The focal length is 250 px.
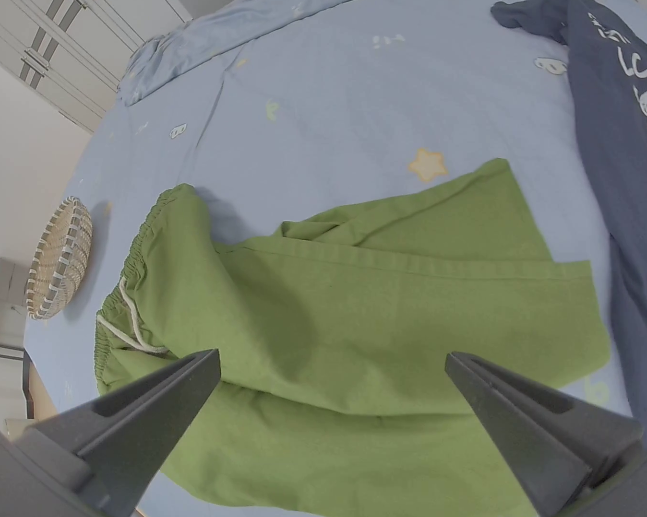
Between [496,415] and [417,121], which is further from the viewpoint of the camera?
[417,121]

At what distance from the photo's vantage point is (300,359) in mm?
155

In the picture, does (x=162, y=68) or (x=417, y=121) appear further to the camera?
(x=162, y=68)

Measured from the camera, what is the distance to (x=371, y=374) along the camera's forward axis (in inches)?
5.58

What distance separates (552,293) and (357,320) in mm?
141

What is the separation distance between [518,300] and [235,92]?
1.569 ft

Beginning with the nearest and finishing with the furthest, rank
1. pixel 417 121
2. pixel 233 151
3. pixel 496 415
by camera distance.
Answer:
pixel 496 415 → pixel 417 121 → pixel 233 151

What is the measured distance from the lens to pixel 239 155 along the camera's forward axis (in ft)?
0.98

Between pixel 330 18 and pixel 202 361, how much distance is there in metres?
0.56

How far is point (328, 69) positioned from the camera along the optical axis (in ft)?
0.96

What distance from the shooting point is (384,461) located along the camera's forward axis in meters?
0.15

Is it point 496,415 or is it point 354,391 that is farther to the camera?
point 354,391

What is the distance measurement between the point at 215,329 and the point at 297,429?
0.09m

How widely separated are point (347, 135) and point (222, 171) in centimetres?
17.0

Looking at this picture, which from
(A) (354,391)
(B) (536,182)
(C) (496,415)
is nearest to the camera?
(C) (496,415)

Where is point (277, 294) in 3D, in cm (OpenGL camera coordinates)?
(-3.8, -3.0, -20.3)

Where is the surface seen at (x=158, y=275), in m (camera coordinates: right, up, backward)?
(-0.175, -0.021, -0.237)

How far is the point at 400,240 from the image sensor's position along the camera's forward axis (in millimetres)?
181

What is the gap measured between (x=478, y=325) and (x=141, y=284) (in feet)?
1.13

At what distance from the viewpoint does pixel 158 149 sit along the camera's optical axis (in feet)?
1.33

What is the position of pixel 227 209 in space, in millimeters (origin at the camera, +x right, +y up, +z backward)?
(-112, 56, -275)

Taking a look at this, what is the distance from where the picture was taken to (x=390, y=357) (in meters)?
0.16

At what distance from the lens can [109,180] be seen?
47.8cm
